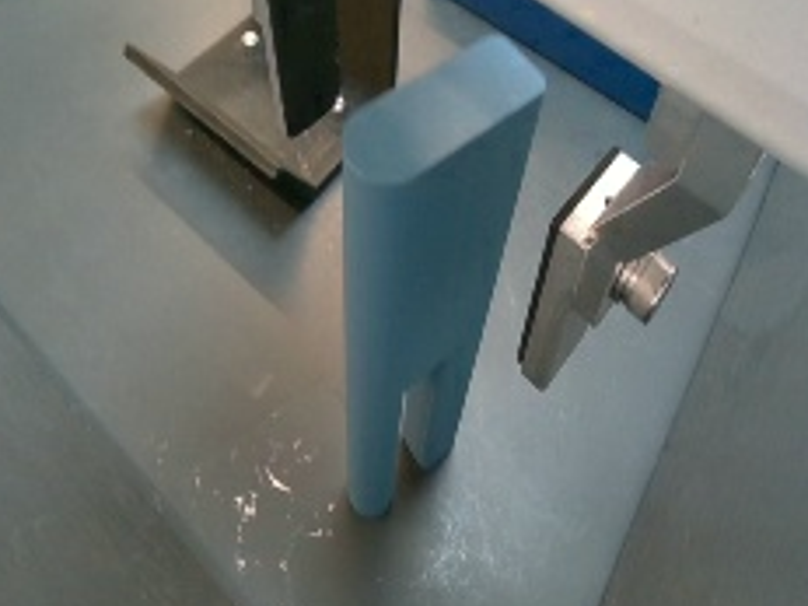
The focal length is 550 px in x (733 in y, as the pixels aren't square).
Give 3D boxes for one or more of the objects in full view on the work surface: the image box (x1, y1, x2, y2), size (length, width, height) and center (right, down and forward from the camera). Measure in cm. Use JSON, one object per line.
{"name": "blue plastic block", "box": [343, 35, 546, 515], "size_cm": [5.2, 2.0, 15.1], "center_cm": [0.3, 1.4, 18.5]}

